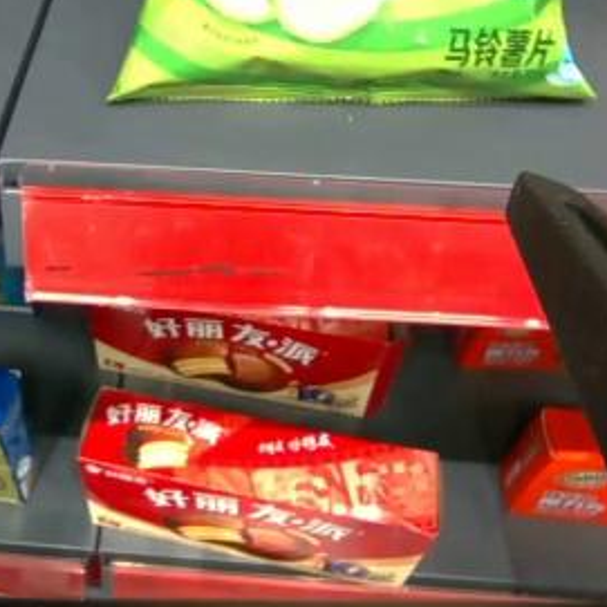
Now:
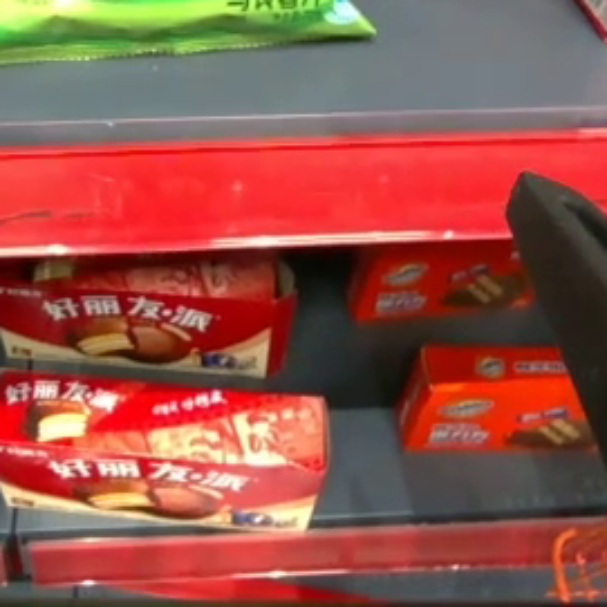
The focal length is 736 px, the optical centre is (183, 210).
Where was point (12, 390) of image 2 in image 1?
[113, 411]
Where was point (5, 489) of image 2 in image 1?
[94, 508]
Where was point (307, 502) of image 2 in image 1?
[410, 561]
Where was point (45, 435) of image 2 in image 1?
[146, 462]
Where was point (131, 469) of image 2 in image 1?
[230, 506]
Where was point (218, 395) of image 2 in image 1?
[326, 438]
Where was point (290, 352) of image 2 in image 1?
[392, 395]
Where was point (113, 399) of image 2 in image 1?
[216, 431]
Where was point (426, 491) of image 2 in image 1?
[530, 560]
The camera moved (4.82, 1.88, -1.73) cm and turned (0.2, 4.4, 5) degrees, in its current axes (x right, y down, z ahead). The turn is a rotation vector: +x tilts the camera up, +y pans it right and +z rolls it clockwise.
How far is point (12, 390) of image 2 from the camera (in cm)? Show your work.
Same point in image 1: (113, 411)
Lens distortion: small
Without the rotation = (113, 411) rotated by (-0.2, -4.4, -5) degrees = (74, 424)
Parallax in x = 74 - 12 = 62 px
Pixels from centre = 74 - 183 = -109 px
Depth = (focal length · move right - pixels from centre · move ahead) / parallax = (736 · 4.82 - (-109) · (-1.73)) / 62 = (3547.52 - 188.57) / 62 = 3358.95 / 62 = 54.2 cm
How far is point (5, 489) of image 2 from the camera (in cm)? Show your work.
Same point in image 1: (94, 508)
Lens distortion: small
Without the rotation = (94, 508) rotated by (-0.2, -4.4, -5) degrees = (63, 523)
Parallax in x = 63 - 5 = 58 px
Pixels from centre = 63 - 183 = -120 px
Depth = (focal length · move right - pixels from centre · move ahead) / parallax = (736 · 4.82 - (-120) · (-1.73)) / 58 = (3547.52 - 207.6) / 58 = 3339.92 / 58 = 57.6 cm
